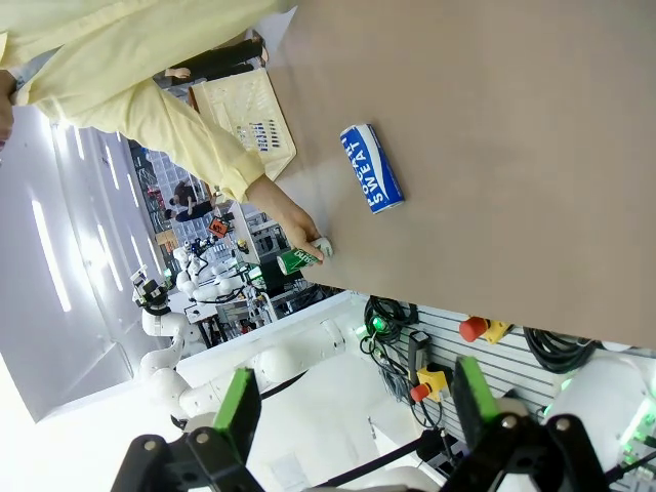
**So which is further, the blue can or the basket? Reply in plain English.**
The basket is farther.

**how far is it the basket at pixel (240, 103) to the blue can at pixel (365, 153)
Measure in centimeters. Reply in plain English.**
The distance is about 43.2 centimeters.

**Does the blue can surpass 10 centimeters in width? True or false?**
false

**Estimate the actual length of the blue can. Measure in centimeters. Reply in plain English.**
12.9 centimeters.

